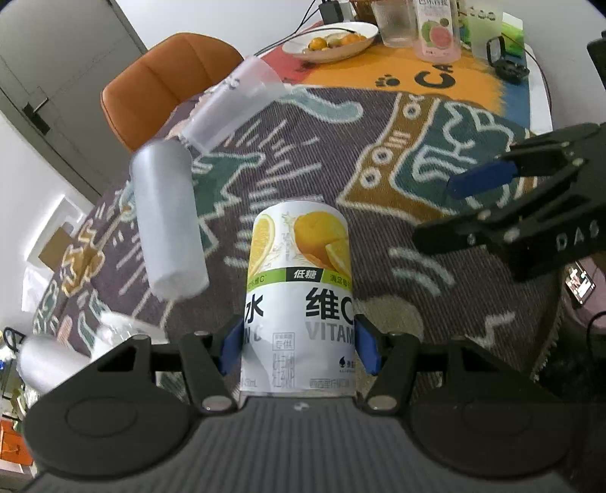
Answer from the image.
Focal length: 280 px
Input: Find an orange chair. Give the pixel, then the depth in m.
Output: column 163, row 87, 0.647 m
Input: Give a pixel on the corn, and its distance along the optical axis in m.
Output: I can't tell, because I don't see any corn.
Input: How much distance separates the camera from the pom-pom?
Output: No pom-pom in view, so I can't say.
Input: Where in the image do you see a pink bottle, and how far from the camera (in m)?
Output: column 437, row 30, 0.296 m
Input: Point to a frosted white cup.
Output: column 166, row 216
